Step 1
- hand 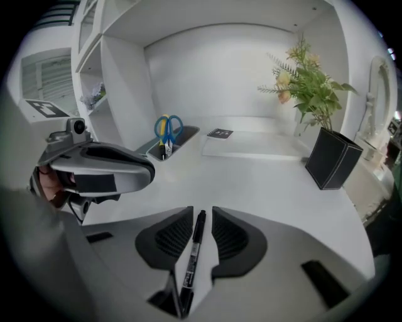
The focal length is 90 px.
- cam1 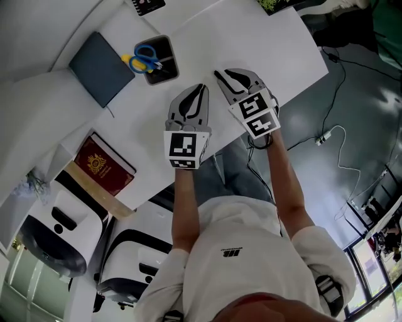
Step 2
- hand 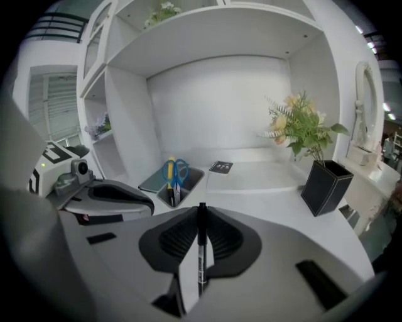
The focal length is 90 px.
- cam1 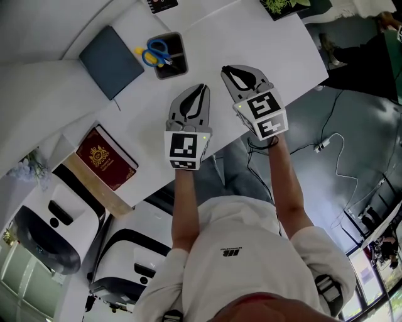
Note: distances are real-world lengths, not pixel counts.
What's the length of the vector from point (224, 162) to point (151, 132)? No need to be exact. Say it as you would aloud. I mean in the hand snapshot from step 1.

three hundred ninety-three millimetres

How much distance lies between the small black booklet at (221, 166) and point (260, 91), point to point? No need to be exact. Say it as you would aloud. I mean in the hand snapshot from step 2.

three hundred seventy-five millimetres

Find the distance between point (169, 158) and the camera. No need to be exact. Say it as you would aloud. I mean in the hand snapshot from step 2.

two hundred sixty-nine millimetres

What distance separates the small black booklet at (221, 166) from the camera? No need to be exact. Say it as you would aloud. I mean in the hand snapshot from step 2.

four hundred eight millimetres

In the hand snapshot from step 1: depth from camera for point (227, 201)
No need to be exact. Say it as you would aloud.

one hundred sixty-three millimetres

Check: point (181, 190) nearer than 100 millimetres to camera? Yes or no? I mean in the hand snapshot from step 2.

no

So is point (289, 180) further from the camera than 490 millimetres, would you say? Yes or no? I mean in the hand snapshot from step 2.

no

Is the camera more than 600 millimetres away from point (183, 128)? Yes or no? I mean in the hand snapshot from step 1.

no

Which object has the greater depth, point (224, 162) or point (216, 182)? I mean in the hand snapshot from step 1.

point (224, 162)

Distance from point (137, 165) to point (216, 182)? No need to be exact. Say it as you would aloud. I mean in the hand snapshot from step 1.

one hundred fifty-five millimetres

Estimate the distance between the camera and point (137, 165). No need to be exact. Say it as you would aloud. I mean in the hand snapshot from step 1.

eighty-six millimetres

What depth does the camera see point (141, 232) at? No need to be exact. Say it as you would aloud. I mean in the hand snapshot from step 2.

forty-six millimetres

